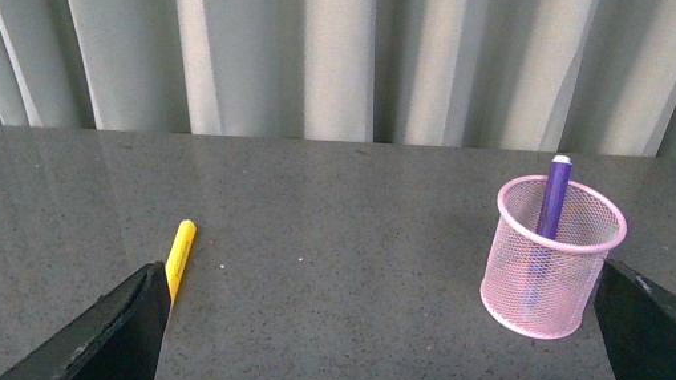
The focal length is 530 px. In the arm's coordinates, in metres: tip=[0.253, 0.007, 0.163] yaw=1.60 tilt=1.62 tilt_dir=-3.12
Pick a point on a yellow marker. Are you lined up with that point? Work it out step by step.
Yellow marker: at (175, 263)
Going straight down, the gripper lands: below the picture
Gap right in the picture ≈ -0.130 m
Gap up in the picture ≈ 0.282 m
Picture right, in the arm's axes = (cos(yaw), sin(yaw)) = (cos(1.60), sin(1.60)) = (-0.029, 1.000)
Picture up, in the arm's axes = (-sin(yaw), cos(yaw)) = (-1.000, -0.029)
Move = gap right × picture right + gap up × picture up = -0.130 × (-0.029, 1.000) + 0.282 × (-1.000, -0.029) = (-0.278, -0.138) m
Goal = tip + move = (0.253, 0.007) + (-0.278, -0.138) = (-0.025, -0.131) m
Length of the move = √((-0.278)² + (-0.138)²) = 0.310 m
Lined up (within 0.02 m)? 0.310 ≥ 0.02, so no
